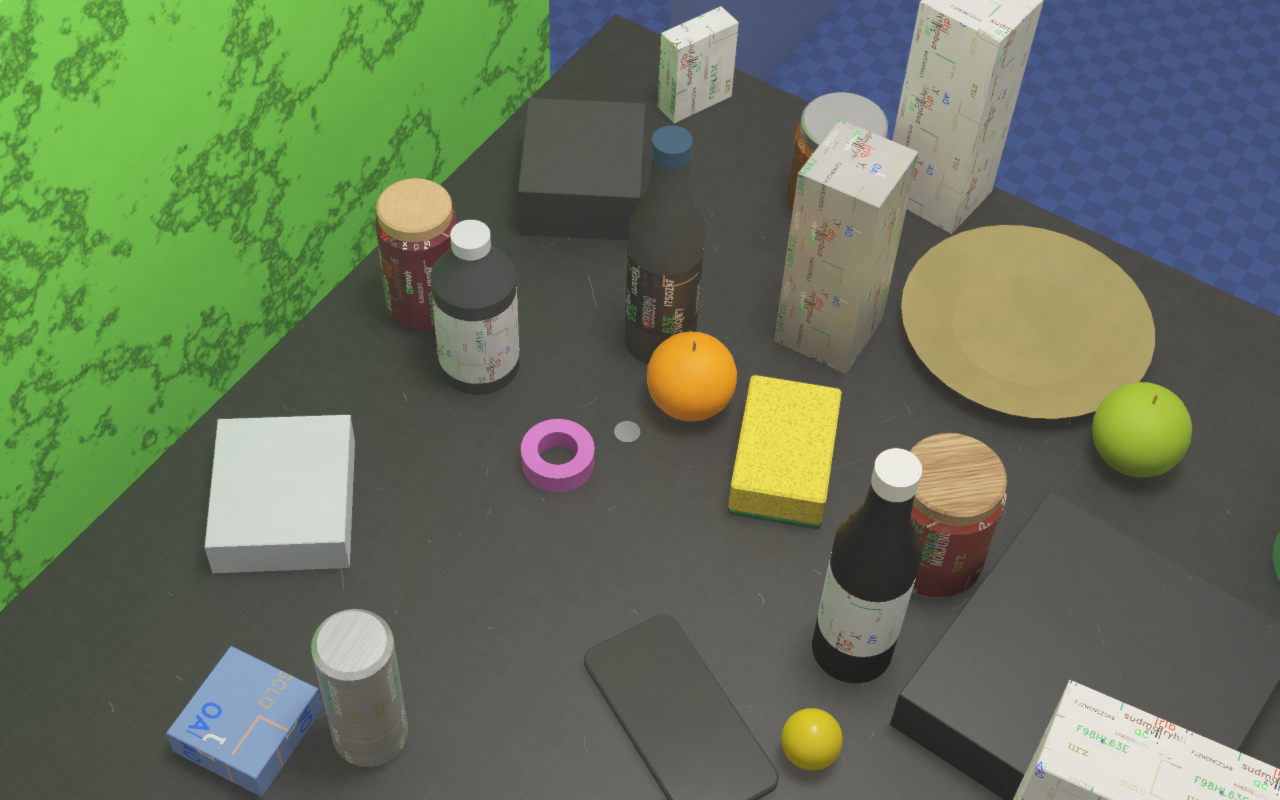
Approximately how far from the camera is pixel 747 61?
275.0cm

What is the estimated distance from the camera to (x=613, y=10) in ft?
9.741

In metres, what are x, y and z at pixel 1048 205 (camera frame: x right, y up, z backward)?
(0.642, 0.305, -2.716)

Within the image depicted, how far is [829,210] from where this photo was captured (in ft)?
4.306

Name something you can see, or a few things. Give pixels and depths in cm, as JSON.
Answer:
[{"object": "box", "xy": [697, 64], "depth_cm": 157.7}, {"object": "jar", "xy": [955, 511], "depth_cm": 122.2}]

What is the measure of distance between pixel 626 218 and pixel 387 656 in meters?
0.524

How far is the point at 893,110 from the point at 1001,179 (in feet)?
0.724

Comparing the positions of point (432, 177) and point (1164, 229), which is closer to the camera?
point (432, 177)

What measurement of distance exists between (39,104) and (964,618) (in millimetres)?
746

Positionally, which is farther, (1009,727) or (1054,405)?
(1054,405)

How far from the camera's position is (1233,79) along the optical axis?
2909 mm

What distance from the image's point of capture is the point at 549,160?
4.936ft

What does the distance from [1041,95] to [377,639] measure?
204.7cm

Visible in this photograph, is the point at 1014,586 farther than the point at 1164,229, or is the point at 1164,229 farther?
the point at 1164,229

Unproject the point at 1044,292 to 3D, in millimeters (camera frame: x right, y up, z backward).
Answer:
(350, 93, -1498)

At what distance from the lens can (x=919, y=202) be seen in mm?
1542

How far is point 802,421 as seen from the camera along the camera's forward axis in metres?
1.361

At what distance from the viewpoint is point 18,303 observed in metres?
1.277
